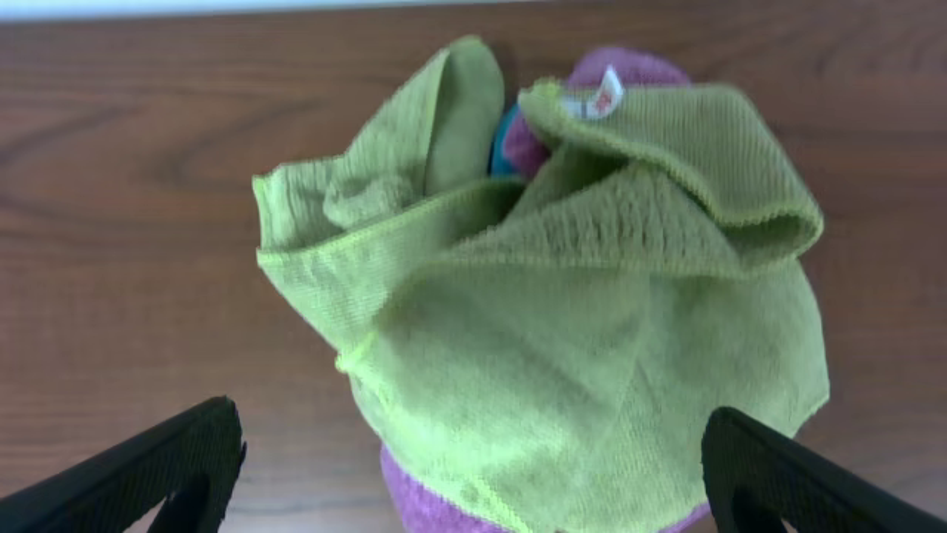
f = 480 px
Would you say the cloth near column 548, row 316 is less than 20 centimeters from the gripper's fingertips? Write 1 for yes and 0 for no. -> 1
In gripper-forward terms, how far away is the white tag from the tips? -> 11.8 centimeters
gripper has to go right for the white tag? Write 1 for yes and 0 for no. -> 1
